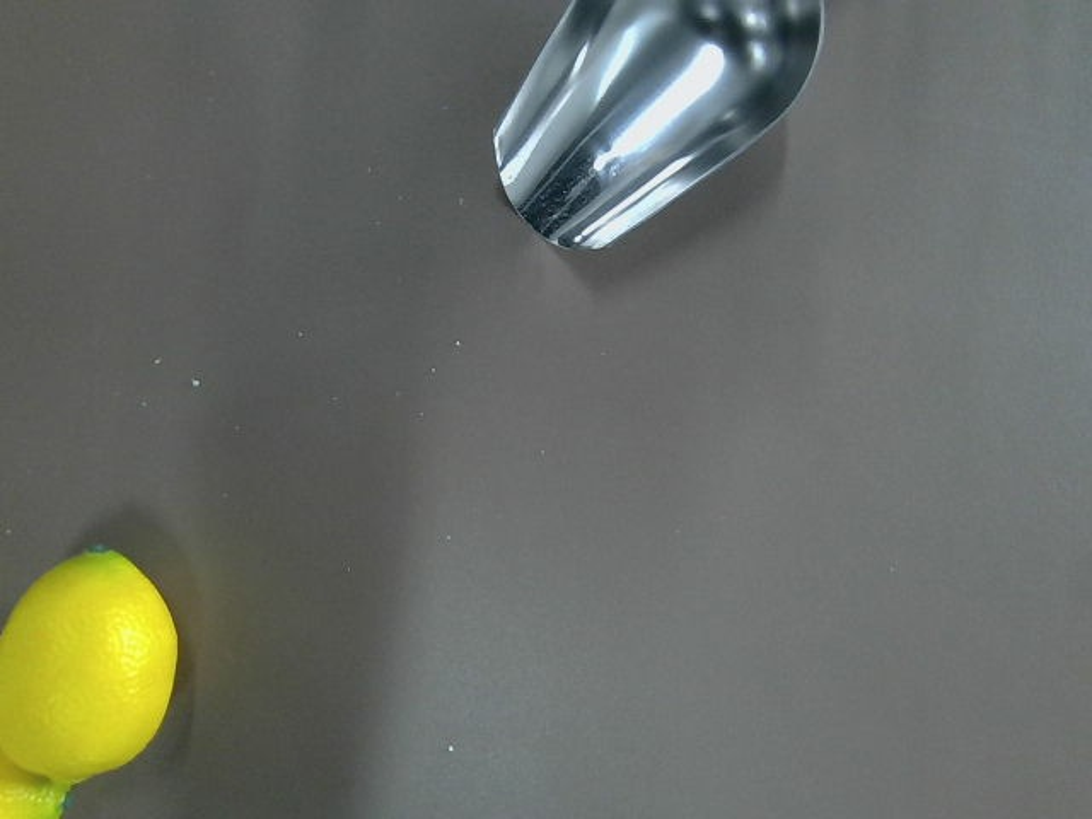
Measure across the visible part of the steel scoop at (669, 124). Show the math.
Real size ≈ 11.3 cm
Edge pixels: (500, 124), (773, 124)
Apparent size = 773 - 500 = 273 px
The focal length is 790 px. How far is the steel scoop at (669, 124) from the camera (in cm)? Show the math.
Distance = focal length * real size / apparent size = 790 * 11.3 / 273 = 32.7 cm
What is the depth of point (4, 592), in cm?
35.3
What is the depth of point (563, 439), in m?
0.354
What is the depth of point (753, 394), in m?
0.354
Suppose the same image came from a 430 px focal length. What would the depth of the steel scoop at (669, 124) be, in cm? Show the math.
Distance = focal length * real size / apparent size = 430 * 11.3 / 273 = 17.8 cm
